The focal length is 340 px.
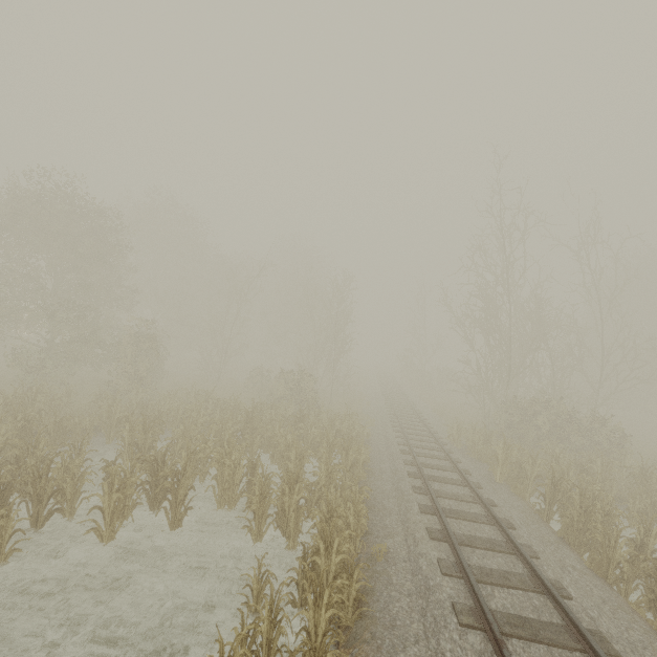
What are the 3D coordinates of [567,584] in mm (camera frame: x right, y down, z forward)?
(4988, 5348, 7018)

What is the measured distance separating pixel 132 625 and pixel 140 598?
1.87 ft

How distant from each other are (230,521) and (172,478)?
231cm

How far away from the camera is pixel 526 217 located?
19557 mm

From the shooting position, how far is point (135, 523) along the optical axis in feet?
28.4

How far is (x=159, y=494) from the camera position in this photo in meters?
8.91

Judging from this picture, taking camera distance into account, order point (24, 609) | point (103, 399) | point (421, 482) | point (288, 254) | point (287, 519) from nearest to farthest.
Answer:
point (24, 609), point (287, 519), point (421, 482), point (103, 399), point (288, 254)

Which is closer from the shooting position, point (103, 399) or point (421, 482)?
point (421, 482)

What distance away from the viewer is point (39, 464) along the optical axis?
8.81 metres

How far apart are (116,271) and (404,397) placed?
78.7 feet

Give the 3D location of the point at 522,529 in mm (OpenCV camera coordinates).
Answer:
(5227, 5437, 9061)

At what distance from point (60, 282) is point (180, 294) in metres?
14.1

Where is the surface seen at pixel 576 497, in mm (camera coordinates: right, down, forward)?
(7790, 5305, 10534)

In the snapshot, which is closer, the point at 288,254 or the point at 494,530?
the point at 494,530

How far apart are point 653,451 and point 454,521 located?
20348 millimetres

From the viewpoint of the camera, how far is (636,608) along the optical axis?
6.81 meters

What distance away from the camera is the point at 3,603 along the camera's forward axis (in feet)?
19.7

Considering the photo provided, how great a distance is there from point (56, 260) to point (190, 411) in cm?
1183

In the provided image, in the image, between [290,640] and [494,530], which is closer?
[290,640]

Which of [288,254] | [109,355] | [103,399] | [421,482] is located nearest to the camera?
[421,482]
